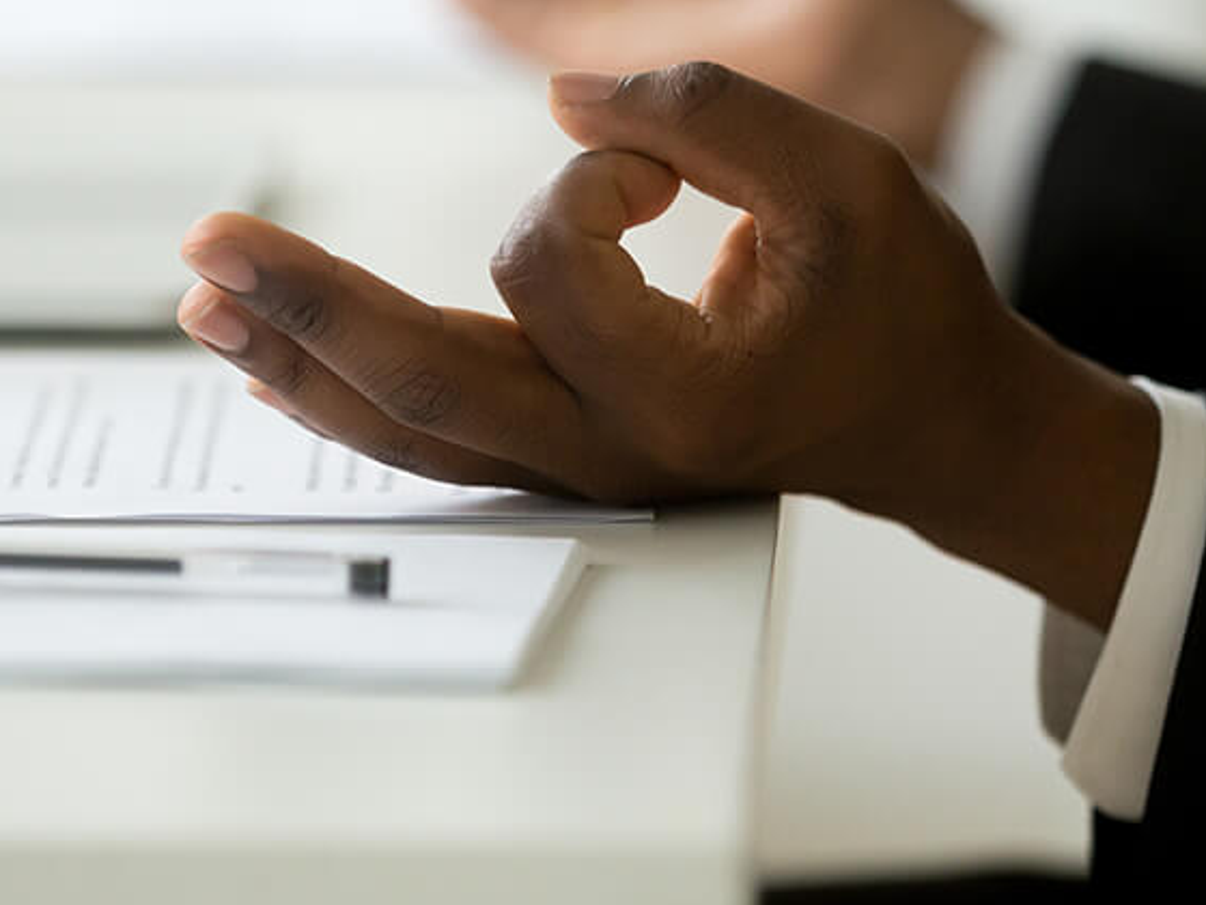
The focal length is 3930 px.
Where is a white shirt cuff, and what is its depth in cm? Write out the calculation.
Location: (1148, 615)
Edge pixels: (1103, 811), (1198, 399)
Span in the image = sqrt((1198 - 1103)**2 + (811 - 399)**2) = 423 px
Actual span ~ 8.1 cm
Distance from the camera = focal length * actual span / span in the image = 3930 * 8.1 / 423 = 75.3 cm
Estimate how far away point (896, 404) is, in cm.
71.4
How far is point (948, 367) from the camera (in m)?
0.719
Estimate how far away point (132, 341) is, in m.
0.864
